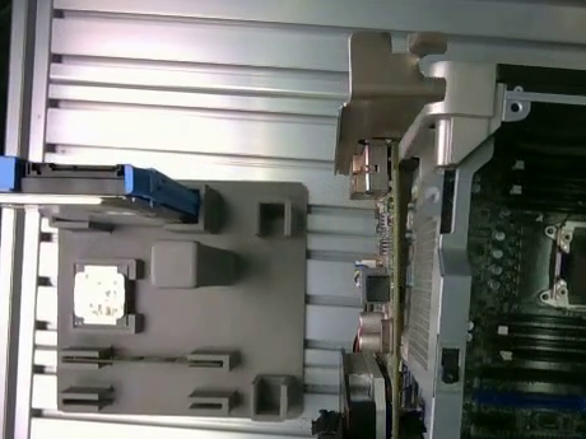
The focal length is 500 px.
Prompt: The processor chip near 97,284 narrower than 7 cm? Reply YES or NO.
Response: YES

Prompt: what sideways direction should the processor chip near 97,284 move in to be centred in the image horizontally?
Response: right

